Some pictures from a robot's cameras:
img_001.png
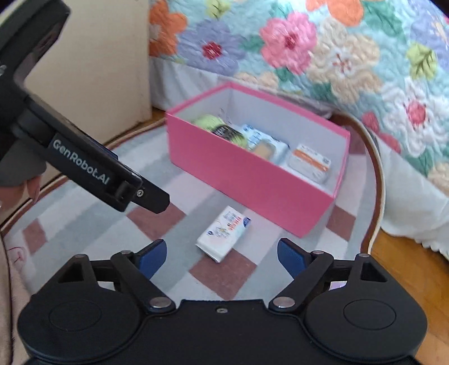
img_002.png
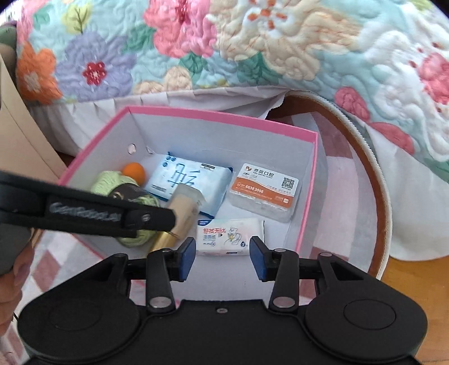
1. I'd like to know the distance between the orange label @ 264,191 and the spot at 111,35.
The 3D distance between the orange label @ 264,191 and the spot at 111,35 comes to 334 mm.
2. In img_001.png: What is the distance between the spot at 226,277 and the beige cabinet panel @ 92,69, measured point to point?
The spot at 226,277 and the beige cabinet panel @ 92,69 sit about 426 mm from each other.
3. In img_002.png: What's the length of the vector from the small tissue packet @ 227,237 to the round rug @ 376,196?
A straight line from the small tissue packet @ 227,237 to the round rug @ 376,196 would be 186 mm long.
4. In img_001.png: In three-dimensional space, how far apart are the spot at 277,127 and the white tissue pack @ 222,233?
In the real scene, the spot at 277,127 and the white tissue pack @ 222,233 are separated by 276 mm, point to point.
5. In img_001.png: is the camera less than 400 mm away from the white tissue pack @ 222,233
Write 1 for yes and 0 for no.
1
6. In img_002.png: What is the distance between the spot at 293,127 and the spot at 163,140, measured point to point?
The distance from the spot at 293,127 to the spot at 163,140 is 206 mm.
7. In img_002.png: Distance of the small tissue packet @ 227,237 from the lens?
In camera coordinates, the small tissue packet @ 227,237 has a depth of 242 mm.
